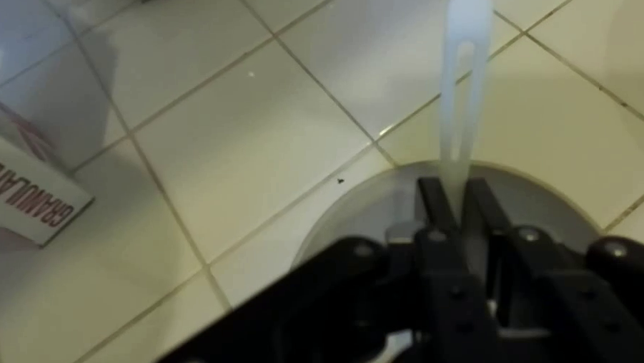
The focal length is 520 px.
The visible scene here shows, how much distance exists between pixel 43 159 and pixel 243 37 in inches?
5.66

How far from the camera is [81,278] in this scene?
0.301 m

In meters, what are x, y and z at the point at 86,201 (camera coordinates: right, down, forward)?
(-0.137, 0.011, 0.320)

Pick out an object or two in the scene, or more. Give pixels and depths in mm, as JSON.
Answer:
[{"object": "white spoon", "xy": [469, 28], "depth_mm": 169}]

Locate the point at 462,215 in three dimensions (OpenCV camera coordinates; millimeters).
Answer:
(45, 11, 166)

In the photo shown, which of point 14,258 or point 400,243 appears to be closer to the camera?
point 400,243

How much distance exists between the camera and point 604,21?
29.1 cm

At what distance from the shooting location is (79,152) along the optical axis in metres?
0.346

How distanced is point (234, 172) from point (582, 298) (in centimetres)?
23.7

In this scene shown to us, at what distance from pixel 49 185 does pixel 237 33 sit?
0.153 metres

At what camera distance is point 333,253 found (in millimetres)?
121

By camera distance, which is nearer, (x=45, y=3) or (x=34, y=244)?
(x=34, y=244)

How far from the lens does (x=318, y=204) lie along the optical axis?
0.285 metres

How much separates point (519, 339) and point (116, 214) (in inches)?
10.63

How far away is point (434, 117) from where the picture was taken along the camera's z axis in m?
0.290

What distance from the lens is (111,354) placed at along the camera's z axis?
0.904ft

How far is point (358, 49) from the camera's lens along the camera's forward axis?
12.93 inches

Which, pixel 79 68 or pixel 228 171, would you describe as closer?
pixel 228 171
